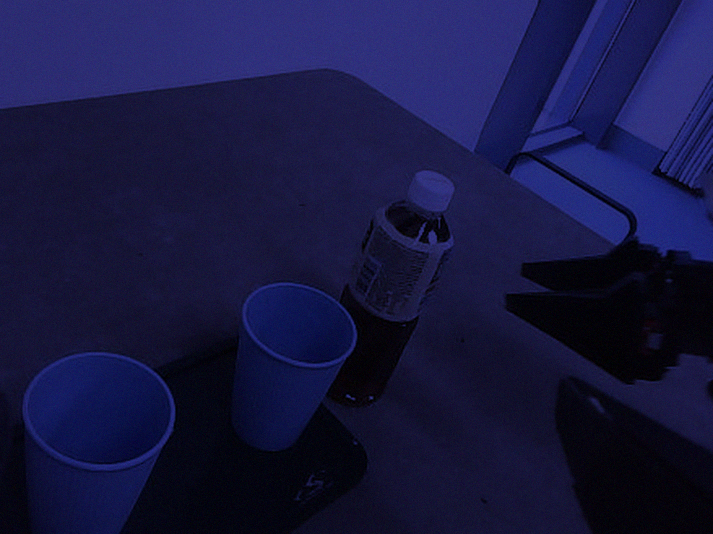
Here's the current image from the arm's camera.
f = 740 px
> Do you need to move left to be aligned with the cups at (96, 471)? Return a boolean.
True
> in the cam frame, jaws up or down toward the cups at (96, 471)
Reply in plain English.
For pointing at the cups at (96, 471), the required shift in the wrist image is down.
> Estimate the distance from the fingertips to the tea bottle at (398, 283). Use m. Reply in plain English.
Distance from the fingertips to the tea bottle at (398, 283): 0.437 m.
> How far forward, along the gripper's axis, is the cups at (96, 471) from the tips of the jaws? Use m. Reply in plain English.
Along the tool axis, the cups at (96, 471) sit beyond the tool tip by 0.216 m.
